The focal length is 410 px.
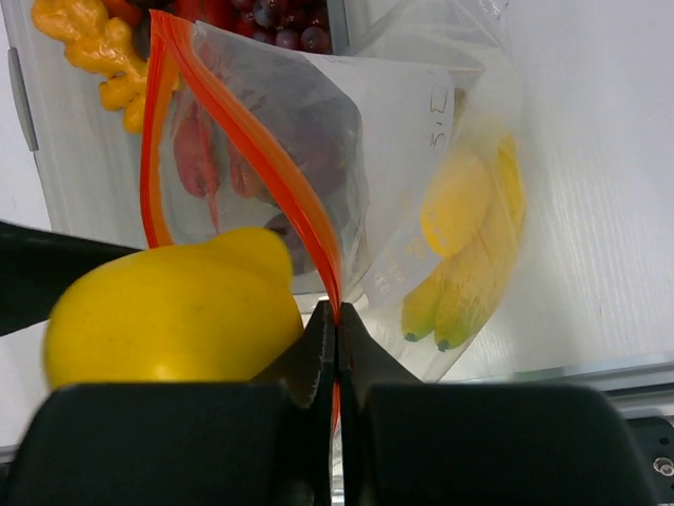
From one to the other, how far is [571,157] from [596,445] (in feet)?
1.147

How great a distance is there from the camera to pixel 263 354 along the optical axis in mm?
114

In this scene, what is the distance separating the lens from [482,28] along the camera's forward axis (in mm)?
329

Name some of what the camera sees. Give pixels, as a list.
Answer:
- floppy clear bag [420, 116]

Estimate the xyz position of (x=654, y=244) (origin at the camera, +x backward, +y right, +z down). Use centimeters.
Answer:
(-31.8, 24.4, -1.1)

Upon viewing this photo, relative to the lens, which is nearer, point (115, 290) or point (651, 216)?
point (115, 290)

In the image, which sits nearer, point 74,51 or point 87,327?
point 87,327

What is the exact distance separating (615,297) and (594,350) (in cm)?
4.8

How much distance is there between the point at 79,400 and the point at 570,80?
0.378m

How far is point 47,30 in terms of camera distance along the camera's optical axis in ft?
1.185

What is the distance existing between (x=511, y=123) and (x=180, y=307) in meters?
0.311

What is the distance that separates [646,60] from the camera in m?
0.301

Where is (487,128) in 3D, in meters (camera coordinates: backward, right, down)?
(-0.332, 0.118, -0.105)

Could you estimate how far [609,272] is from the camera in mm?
331

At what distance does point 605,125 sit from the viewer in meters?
0.315

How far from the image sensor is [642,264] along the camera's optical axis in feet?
1.059

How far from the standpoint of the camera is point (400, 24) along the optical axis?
0.341 m
